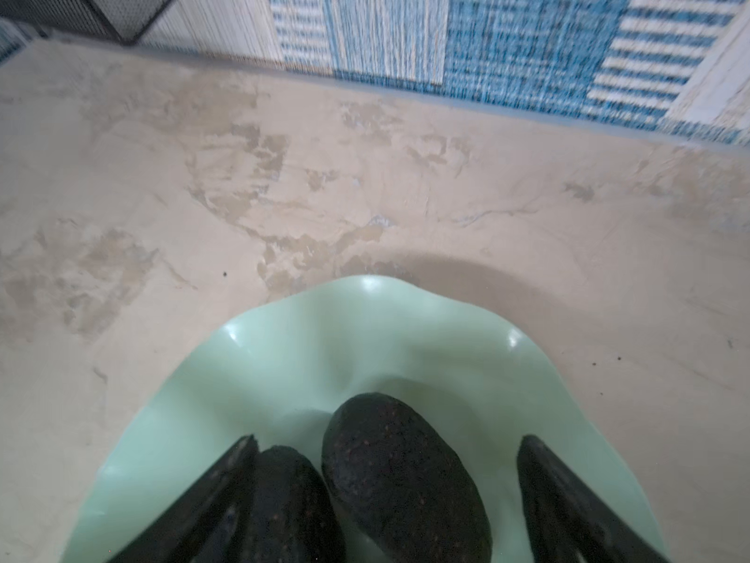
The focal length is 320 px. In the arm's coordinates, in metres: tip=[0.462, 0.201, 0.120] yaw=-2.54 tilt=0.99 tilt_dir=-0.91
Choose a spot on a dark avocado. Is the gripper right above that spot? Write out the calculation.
Dark avocado: pixel (398, 477)
Spot straight below the gripper: (395, 463)
Gap right in the image ≈ 0.001 m
Gap up in the image ≈ -0.006 m
Image right, in the arm's axes = (cos(yaw), sin(yaw)) = (cos(-2.54), sin(-2.54)) = (-0.824, -0.566)
Image up, in the arm's axes = (-sin(yaw), cos(yaw)) = (0.566, -0.824)
Move = gap right × image right + gap up × image up = 0.001 × (-0.824, -0.566) + (-0.006) × (0.566, -0.824) = (-0.004, 0.004) m
Goal = tip + move = (0.462, 0.201) + (-0.004, 0.004) = (0.458, 0.205) m
Distance to move = √((-0.004)² + 0.004²) = 0.006 m
Lined up (within 0.02 m)? 0.006 < 0.02, so yes
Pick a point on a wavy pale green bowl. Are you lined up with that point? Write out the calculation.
Wavy pale green bowl: pixel (363, 333)
Spot straight below the gripper: (395, 463)
Gap right in the image ≈ -0.015 m
Gap up in the image ≈ 0.055 m
Image right, in the arm's axes = (cos(yaw), sin(yaw)) = (cos(-2.54), sin(-2.54)) = (-0.824, -0.566)
Image up, in the arm's axes = (-sin(yaw), cos(yaw)) = (0.566, -0.824)
Move = gap right × image right + gap up × image up = -0.015 × (-0.824, -0.566) + 0.055 × (0.566, -0.824) = (0.043, -0.037) m
Goal = tip + move = (0.462, 0.201) + (0.043, -0.037) = (0.505, 0.164) m
Distance to move = √(0.043² + (-0.037)²) = 0.057 m
Lined up (within 0.02 m)? 0.057 ≥ 0.02, so no
